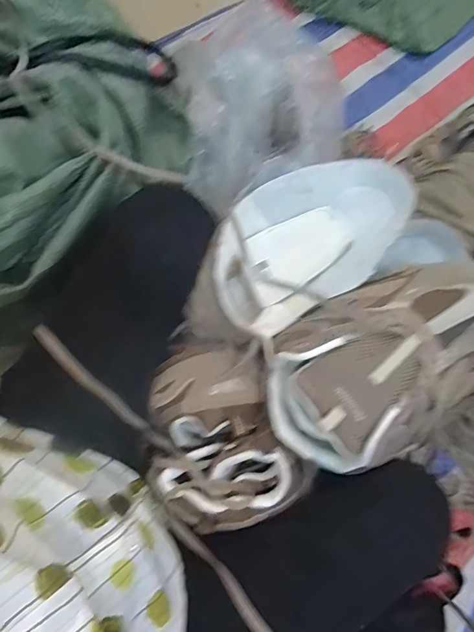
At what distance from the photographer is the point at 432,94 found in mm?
1001

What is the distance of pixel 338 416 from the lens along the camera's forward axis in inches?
14.11

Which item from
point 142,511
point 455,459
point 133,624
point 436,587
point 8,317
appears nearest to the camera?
point 133,624

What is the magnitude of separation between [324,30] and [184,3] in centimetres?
37.5

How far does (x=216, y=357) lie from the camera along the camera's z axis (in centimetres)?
44.6

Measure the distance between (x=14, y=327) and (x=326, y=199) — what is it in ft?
1.488

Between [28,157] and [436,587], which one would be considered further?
[436,587]

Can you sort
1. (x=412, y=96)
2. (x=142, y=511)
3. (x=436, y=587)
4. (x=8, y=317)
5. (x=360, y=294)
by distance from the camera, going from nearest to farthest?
(x=142, y=511), (x=360, y=294), (x=8, y=317), (x=436, y=587), (x=412, y=96)

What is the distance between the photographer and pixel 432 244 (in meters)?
0.508

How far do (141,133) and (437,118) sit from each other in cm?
77.9

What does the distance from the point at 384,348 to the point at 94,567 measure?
296mm

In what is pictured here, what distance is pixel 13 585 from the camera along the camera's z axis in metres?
0.254

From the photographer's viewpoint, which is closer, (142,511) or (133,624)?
(133,624)

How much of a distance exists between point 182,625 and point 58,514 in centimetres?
13.7

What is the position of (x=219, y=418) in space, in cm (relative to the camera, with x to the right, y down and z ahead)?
(-1.8, 10.2, 42.1)

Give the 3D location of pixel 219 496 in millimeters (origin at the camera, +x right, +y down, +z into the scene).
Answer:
(-16, 174, 406)

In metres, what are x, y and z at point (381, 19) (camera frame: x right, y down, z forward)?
(0.358, -0.733, 1.046)

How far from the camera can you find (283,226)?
0.519 meters

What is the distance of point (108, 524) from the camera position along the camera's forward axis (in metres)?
0.339

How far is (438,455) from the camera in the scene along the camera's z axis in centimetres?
79.1

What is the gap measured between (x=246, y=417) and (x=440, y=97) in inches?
37.90

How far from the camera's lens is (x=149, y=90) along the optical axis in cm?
51.7

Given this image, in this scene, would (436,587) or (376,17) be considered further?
(376,17)
